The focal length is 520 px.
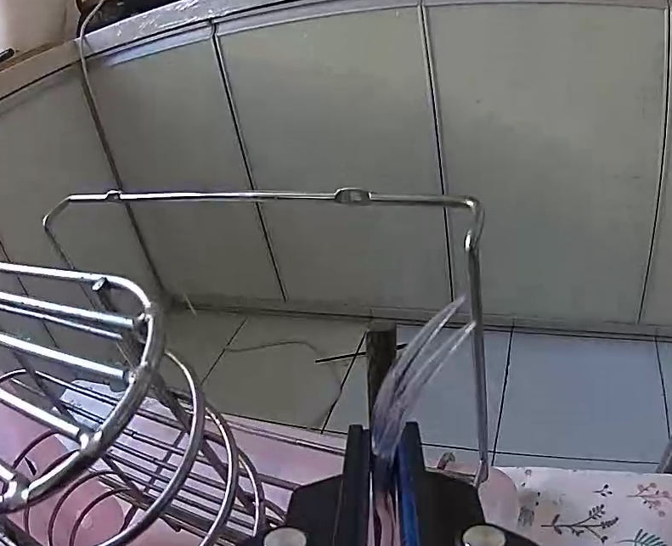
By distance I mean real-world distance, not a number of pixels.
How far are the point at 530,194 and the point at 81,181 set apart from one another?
3.118 feet

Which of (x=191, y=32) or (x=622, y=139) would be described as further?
(x=191, y=32)

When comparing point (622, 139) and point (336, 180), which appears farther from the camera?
point (336, 180)

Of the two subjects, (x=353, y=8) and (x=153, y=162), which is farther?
(x=153, y=162)

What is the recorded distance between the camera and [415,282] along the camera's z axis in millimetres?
1087

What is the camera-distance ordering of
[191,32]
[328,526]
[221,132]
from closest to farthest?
[328,526] < [191,32] < [221,132]

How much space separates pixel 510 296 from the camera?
3.358ft

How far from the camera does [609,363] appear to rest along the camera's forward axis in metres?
0.960

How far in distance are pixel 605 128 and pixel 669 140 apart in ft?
0.373

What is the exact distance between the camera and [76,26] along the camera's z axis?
1.166 metres

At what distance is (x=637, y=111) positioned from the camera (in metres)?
0.716

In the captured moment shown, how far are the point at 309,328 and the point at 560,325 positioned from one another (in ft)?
1.897

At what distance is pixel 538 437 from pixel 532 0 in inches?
29.54

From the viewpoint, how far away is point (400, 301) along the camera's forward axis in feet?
3.712

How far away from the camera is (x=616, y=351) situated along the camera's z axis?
976 mm

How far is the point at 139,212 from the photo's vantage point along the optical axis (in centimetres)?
122.8

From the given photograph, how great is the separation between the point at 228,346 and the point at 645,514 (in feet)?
3.623

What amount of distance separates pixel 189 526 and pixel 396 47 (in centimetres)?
77.1

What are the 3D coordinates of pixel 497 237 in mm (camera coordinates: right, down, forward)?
(302, -70, 954)

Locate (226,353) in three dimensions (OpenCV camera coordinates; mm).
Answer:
(-265, 191, 1233)

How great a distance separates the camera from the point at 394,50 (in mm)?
814

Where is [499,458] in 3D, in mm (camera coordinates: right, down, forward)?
(288, 328, 855)

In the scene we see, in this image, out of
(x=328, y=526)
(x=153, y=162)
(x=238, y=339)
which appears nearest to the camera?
(x=328, y=526)
